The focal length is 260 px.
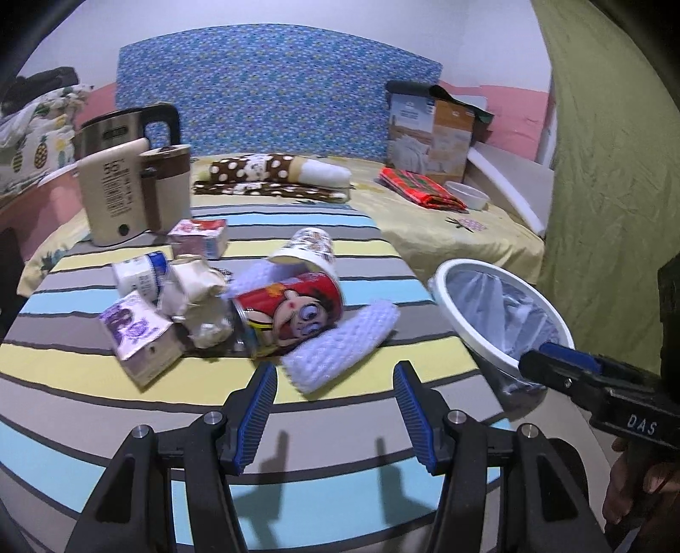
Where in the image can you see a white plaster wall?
(301, 10)

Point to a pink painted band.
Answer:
[510, 114]

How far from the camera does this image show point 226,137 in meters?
1.115

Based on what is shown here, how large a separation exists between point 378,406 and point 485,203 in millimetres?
1242

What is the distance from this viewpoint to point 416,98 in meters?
0.976

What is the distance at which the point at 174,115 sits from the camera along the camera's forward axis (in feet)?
0.988

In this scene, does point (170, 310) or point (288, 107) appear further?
point (288, 107)

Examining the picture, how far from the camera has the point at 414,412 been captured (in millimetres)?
84

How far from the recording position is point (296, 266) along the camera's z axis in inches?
9.63

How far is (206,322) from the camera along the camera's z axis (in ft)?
0.573

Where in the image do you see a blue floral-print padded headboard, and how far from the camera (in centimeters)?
(272, 98), 105.3 centimeters

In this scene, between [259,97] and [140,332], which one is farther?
[259,97]

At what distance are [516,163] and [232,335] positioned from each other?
1.359m

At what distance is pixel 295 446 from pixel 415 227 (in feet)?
2.167

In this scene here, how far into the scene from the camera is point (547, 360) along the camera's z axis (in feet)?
0.373

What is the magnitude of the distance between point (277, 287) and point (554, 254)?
1.113 metres

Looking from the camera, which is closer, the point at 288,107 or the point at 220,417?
the point at 220,417

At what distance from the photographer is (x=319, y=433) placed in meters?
0.158

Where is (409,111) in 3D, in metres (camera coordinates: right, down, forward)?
(0.372, -0.964, 1.064)

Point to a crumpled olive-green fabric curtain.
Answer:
(607, 169)

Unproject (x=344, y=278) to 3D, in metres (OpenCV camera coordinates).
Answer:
(0.008, -0.023, 0.306)
